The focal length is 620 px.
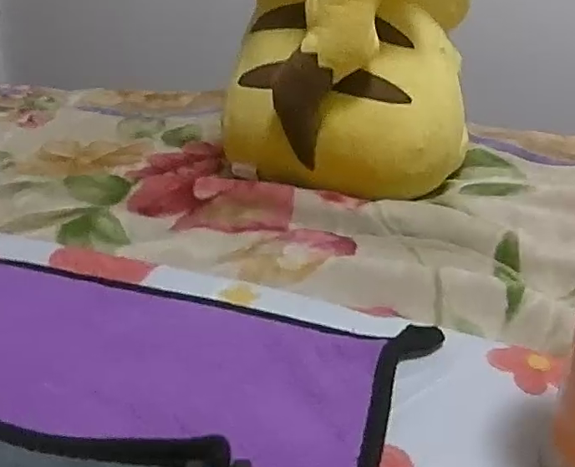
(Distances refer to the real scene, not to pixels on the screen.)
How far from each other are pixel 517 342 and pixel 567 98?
4.140 ft

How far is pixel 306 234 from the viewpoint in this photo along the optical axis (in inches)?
19.69

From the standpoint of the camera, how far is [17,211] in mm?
525

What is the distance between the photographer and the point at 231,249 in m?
0.47

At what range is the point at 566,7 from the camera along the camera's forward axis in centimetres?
133.4

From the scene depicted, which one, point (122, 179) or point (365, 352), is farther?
point (122, 179)

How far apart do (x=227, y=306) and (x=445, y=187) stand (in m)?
0.35

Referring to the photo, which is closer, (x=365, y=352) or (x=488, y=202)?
(x=365, y=352)

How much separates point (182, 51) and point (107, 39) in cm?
24.8

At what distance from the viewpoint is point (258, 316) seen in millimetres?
337

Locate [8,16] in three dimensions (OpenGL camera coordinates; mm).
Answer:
(-873, 739, -1783)

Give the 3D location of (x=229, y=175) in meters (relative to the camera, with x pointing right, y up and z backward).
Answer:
(-0.057, 0.058, -0.610)

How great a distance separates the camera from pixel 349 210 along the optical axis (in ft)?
1.74

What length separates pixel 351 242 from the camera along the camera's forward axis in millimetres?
493

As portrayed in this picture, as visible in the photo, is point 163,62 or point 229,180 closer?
point 229,180

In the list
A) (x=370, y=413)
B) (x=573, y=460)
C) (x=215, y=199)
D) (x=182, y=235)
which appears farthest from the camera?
(x=215, y=199)

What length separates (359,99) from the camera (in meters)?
0.53

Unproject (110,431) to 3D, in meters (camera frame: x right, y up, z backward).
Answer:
(-0.075, -0.083, -0.246)

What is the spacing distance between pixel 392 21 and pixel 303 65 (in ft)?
0.36

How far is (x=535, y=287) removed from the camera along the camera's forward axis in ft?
1.43

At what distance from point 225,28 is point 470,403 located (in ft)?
4.93

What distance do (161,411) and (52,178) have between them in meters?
0.42

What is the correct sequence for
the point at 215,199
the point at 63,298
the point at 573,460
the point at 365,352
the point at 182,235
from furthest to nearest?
the point at 215,199 > the point at 182,235 > the point at 63,298 > the point at 365,352 > the point at 573,460
